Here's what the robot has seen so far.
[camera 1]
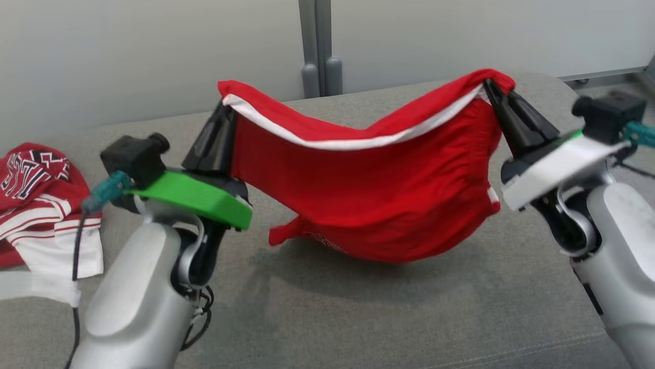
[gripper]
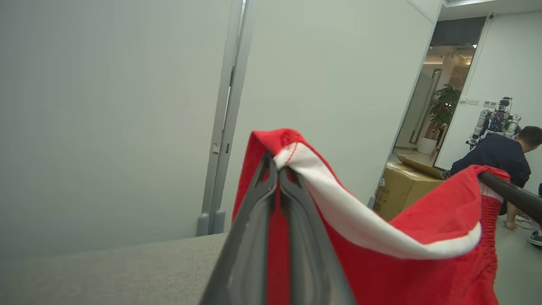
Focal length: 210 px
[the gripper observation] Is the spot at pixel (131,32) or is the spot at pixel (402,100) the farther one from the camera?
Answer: The spot at pixel (402,100).
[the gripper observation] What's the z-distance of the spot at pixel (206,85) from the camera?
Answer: 58.0 centimeters.
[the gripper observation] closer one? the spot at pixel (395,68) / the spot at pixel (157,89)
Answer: The spot at pixel (157,89).
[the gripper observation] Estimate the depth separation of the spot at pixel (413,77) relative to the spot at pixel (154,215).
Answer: 41.0 centimeters.
